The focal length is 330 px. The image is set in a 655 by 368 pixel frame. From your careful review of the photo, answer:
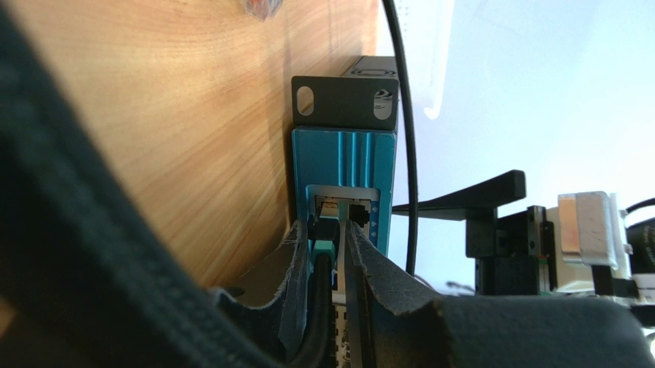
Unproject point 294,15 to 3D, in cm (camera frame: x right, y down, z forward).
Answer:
(-1.6, -7.3, 14.0)

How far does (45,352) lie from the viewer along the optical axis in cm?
2.9

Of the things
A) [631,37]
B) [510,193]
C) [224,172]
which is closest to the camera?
[224,172]

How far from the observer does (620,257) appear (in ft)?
0.603

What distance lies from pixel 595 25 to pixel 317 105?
2.524ft

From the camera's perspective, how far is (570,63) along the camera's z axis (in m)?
0.665

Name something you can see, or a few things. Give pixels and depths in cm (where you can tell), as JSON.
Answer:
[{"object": "teal plug", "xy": [324, 247], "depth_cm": 12.7}, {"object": "black cable", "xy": [317, 306]}]

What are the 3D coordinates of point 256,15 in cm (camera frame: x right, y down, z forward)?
(-2.4, -5.4, 10.3)

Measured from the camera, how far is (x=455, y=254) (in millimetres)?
906

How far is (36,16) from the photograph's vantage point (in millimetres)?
41

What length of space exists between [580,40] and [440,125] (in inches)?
11.99

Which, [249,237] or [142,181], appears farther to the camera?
[249,237]

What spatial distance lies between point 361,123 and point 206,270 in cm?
8.1

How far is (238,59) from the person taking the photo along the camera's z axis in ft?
0.310

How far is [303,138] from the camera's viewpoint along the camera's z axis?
0.137 meters

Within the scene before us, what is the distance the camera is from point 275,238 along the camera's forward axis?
0.138 meters

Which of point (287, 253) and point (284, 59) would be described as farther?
point (284, 59)

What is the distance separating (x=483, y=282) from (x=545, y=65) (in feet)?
1.961
